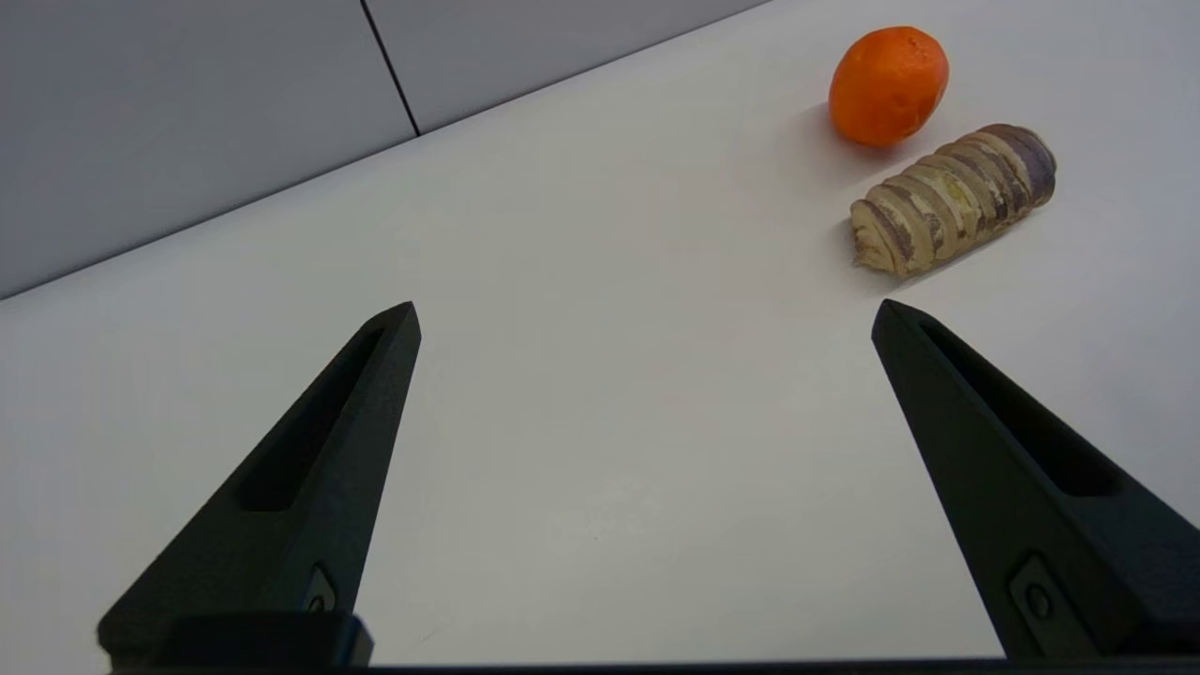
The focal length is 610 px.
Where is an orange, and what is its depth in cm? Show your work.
Location: (893, 68)
Edge pixels: (840, 62), (934, 109)
Size in pixels = √((934 − 840)² + (109 − 62)²) = 105 px
Real size ≈ 7.1 cm
Depth = focal length × real size ÷ size in pixels = 610 × 7.1 ÷ 105 = 41.2 cm
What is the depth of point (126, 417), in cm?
38.8
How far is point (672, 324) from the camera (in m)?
0.40
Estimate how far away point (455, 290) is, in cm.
41.8
